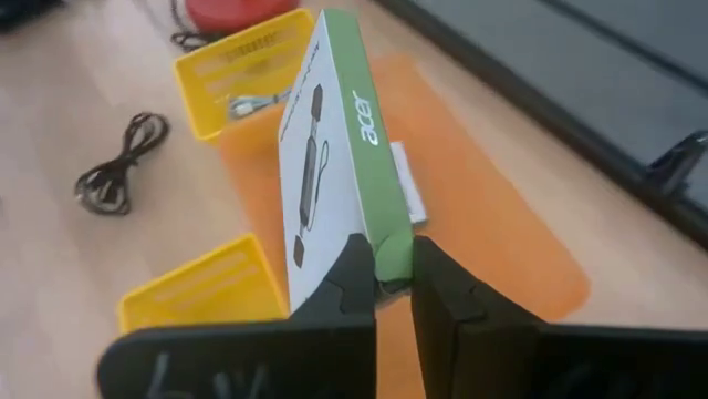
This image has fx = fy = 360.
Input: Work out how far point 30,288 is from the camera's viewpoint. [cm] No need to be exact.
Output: Point 30,288 sits about 33 centimeters away.
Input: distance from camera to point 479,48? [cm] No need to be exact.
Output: About 41 centimeters.
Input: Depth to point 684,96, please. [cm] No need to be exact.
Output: 39 centimeters, roughly.
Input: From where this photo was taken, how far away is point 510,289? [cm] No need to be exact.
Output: About 30 centimeters from the camera.
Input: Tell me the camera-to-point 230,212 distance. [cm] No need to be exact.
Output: Its depth is about 35 centimeters.
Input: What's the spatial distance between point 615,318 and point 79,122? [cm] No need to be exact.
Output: ~57 centimeters
